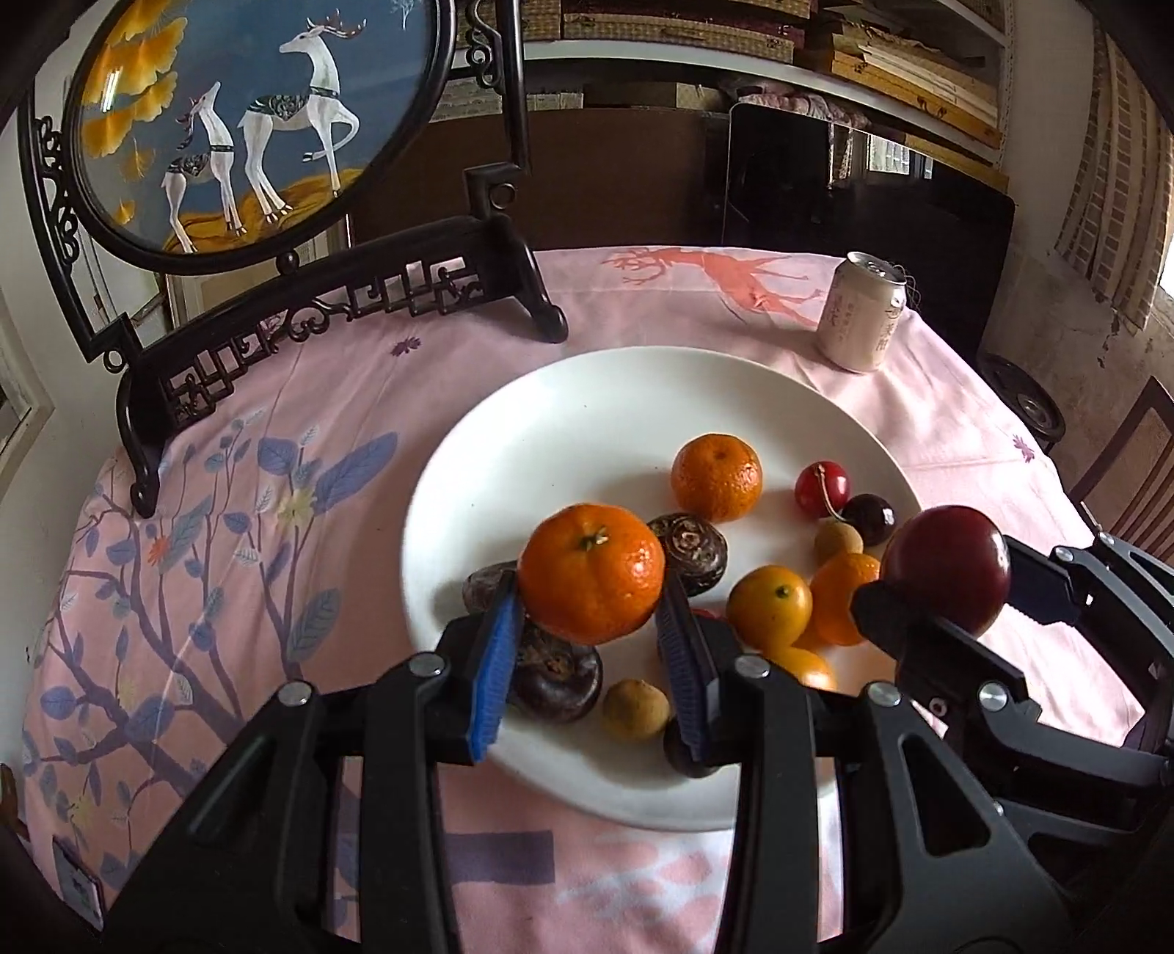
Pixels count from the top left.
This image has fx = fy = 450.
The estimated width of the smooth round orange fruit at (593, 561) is 3.5 centimeters.
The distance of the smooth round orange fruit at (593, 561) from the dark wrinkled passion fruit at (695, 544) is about 9.5 centimeters.
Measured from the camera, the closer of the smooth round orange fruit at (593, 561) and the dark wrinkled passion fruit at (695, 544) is the smooth round orange fruit.
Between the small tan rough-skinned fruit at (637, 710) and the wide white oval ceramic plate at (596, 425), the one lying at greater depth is the wide white oval ceramic plate.
